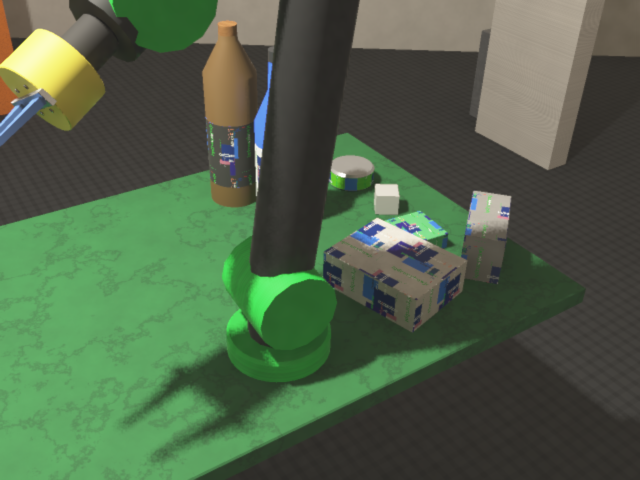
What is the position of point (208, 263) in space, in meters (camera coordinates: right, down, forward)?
(-0.175, 0.037, 1.113)

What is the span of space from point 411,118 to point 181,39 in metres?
2.735

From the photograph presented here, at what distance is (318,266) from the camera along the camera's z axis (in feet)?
3.651

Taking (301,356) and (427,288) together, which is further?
(427,288)

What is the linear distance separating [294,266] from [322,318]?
8.7 centimetres

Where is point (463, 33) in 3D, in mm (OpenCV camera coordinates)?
(827, -1189, 4094)

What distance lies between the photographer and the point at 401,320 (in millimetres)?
993

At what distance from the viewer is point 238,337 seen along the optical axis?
92.0cm

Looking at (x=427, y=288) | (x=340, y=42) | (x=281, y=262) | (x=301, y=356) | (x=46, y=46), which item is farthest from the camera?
(x=427, y=288)

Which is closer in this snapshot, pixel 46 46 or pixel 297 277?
pixel 46 46

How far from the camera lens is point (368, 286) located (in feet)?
3.315

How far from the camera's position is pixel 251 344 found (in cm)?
91.0

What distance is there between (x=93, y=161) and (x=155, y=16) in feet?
7.811

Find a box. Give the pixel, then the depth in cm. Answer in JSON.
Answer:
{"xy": [486, 236], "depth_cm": 105.1}

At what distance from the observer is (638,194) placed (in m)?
2.800

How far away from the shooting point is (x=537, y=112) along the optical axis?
9.520 feet

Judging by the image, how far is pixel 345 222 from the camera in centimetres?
122.1

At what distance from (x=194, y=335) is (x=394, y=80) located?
299.2 cm
